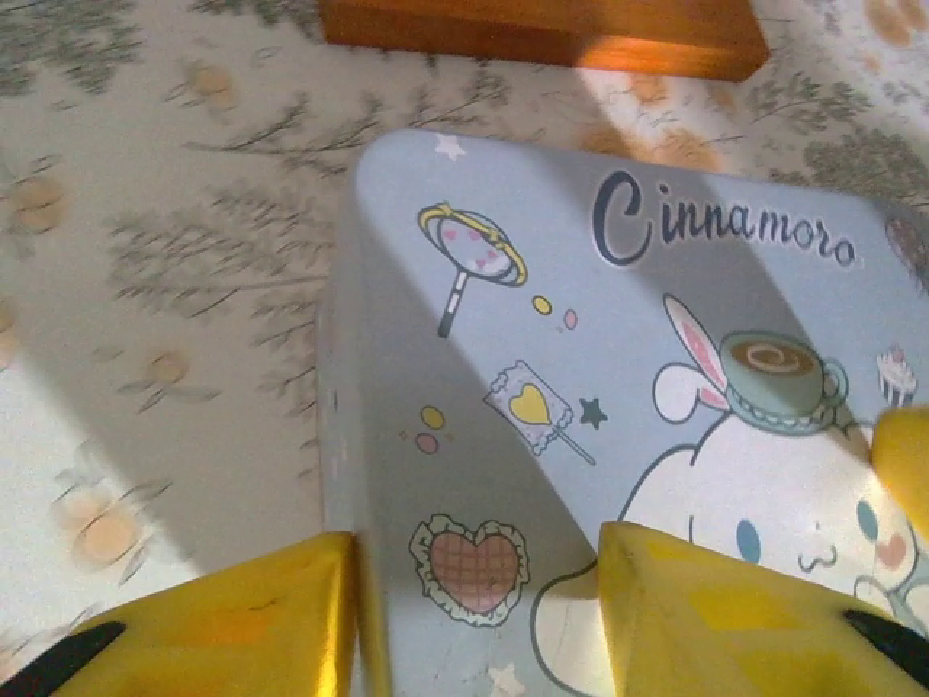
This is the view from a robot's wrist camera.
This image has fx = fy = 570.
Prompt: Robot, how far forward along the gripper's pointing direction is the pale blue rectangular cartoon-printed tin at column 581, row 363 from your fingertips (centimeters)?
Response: 2.5

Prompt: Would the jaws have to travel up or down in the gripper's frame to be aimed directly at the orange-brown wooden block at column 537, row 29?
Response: up

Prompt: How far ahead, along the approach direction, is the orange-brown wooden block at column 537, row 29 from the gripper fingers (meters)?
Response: 0.178

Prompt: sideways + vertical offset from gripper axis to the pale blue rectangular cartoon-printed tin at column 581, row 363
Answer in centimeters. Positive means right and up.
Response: +1.9, +2.3

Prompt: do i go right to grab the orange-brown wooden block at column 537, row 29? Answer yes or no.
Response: Yes

